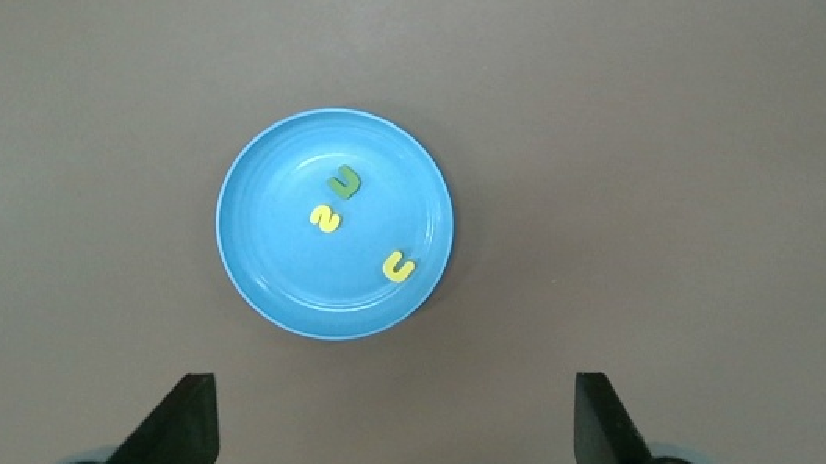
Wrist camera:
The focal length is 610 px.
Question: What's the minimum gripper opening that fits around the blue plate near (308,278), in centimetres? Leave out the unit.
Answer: 19.7

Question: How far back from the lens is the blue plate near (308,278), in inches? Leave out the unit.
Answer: 20.7

